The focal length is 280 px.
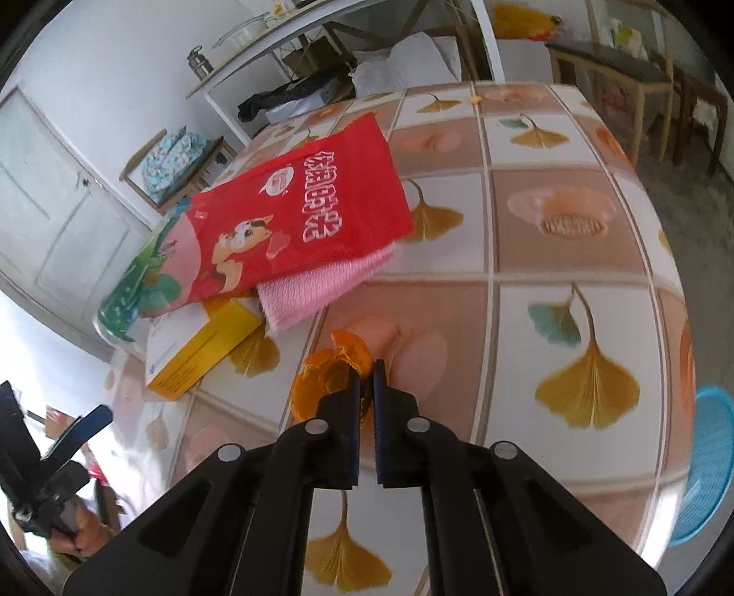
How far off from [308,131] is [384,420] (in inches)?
17.41

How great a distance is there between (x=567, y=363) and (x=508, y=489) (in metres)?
0.08

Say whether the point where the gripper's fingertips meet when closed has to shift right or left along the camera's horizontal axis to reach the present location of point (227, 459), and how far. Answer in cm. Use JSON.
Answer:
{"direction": "left", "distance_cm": 3.7}

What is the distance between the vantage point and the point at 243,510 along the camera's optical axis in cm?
5.3

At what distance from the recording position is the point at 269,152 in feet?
1.33

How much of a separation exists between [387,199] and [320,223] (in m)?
0.04

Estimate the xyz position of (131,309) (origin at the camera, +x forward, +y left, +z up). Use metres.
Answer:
(0.239, 0.262, -0.006)

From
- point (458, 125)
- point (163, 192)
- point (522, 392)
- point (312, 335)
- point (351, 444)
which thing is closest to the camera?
point (351, 444)

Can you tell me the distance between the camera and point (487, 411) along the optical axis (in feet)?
0.36

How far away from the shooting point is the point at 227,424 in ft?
0.53

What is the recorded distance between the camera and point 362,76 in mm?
925

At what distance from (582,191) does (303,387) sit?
0.21 meters

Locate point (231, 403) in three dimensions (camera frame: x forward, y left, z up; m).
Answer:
(0.170, 0.091, -0.067)

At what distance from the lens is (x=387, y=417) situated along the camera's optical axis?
8.1 centimetres

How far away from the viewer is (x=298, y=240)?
0.16 m

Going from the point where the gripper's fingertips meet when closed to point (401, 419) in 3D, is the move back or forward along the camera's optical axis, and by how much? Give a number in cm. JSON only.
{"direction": "back", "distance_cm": 4.9}

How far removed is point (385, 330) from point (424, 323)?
2.1 centimetres

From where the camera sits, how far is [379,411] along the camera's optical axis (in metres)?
0.08

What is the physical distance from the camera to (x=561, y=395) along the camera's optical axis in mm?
97

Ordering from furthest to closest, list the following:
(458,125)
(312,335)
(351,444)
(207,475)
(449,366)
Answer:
(458,125)
(312,335)
(449,366)
(351,444)
(207,475)

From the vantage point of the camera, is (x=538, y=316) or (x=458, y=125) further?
(x=458, y=125)

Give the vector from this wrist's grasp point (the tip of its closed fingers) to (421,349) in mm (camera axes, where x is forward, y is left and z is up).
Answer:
(9, -28, 14)

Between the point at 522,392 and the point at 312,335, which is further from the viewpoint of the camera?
the point at 312,335

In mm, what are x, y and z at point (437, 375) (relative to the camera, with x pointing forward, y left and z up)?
(128, -35, -34)

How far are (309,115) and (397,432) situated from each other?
549mm

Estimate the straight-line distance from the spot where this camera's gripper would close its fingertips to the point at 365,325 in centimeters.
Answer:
3.8

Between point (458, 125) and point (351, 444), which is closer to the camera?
point (351, 444)
